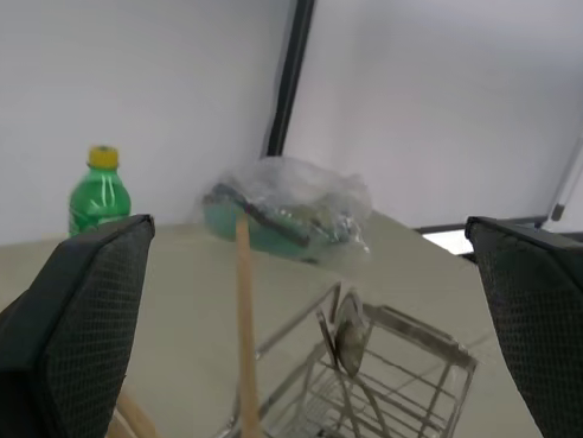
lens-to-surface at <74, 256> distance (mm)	71
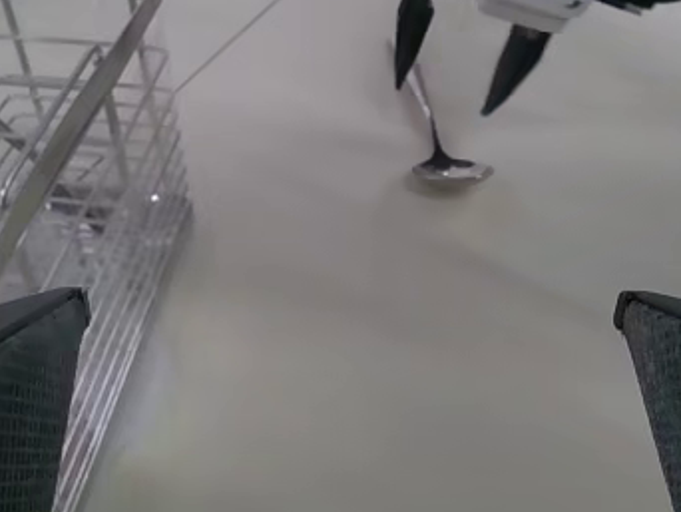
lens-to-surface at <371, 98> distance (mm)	455
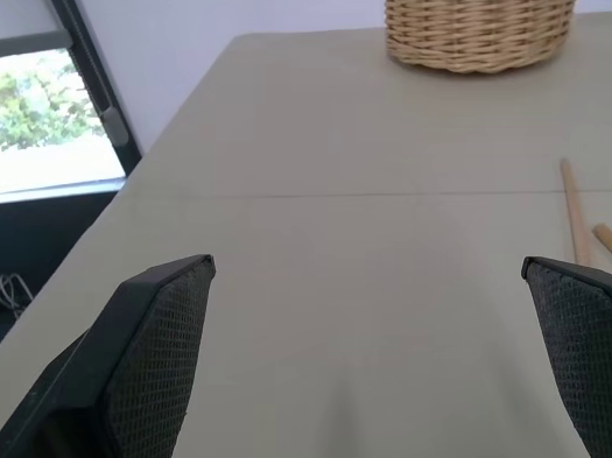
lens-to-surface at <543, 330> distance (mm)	95
